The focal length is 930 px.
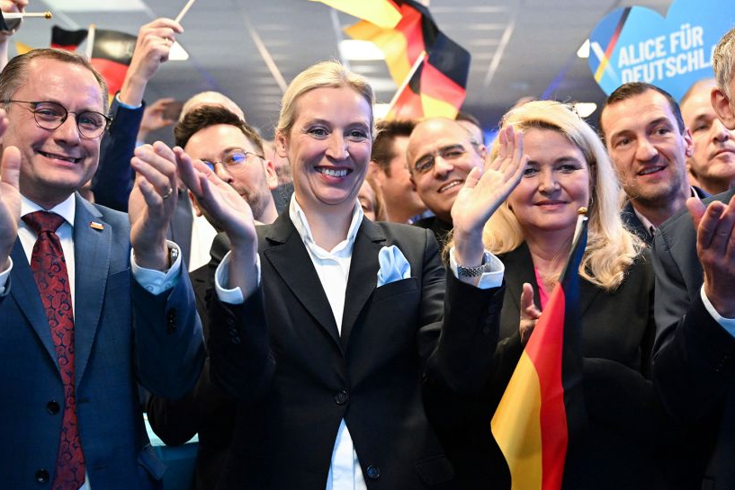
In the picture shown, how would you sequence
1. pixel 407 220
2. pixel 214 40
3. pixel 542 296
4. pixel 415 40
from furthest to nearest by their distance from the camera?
pixel 214 40 > pixel 415 40 > pixel 407 220 > pixel 542 296

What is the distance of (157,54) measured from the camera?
300 centimetres

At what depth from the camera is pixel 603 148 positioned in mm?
2468

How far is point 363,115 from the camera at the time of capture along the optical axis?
7.21 feet

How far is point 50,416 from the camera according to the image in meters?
1.75

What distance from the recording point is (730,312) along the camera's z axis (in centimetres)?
186

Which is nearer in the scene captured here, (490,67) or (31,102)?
(31,102)

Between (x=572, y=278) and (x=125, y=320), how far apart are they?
37.6 inches

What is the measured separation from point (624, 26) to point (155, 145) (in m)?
3.64

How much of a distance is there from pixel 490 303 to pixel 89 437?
2.73ft

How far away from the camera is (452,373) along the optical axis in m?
1.88

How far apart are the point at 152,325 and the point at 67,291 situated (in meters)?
0.22

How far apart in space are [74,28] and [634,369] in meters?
8.13

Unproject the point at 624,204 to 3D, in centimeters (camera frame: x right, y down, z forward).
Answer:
(92, -15, 332)

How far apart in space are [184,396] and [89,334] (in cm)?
28

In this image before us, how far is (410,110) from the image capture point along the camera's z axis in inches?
182

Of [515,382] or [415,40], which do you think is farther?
[415,40]

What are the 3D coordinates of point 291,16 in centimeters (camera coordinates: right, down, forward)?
(-73, -217, 877)

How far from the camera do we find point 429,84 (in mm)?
4748

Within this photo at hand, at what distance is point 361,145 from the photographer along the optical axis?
2174 millimetres

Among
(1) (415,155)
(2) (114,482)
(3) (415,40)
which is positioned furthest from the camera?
(3) (415,40)

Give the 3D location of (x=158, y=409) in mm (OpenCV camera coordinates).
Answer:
(-462, 364, 2049)

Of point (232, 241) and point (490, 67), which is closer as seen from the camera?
point (232, 241)
